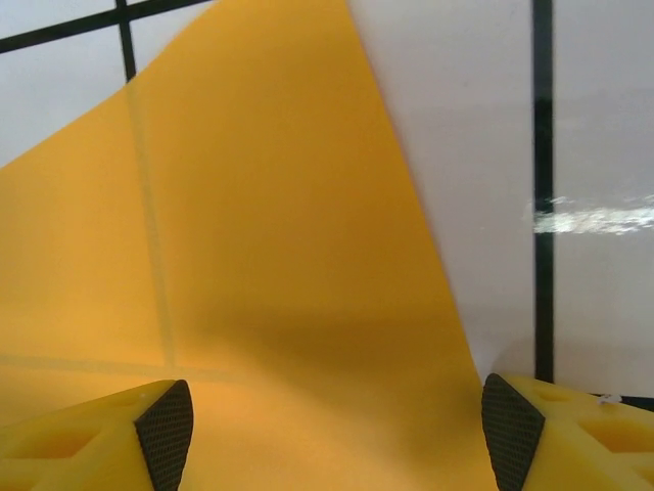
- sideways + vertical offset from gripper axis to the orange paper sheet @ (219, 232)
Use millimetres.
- To center the orange paper sheet @ (219, 232) on the tool axis, the gripper moves 31 mm to the left and 29 mm up.
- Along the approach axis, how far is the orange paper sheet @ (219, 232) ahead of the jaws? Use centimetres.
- The forward distance from the fingertips along the approach axis to the orange paper sheet @ (219, 232) is 3.0 cm.
